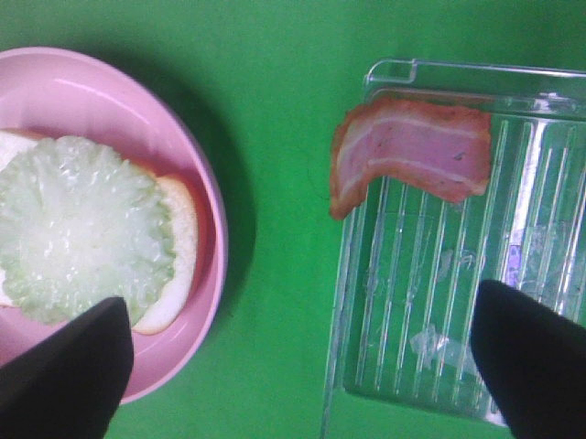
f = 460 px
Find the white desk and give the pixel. This photo doesn't show any white desk.
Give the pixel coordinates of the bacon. <412, 151>
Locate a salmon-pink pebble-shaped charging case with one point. I can't find the salmon-pink pebble-shaped charging case in this picture.
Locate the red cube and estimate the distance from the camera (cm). I can't see the red cube here.
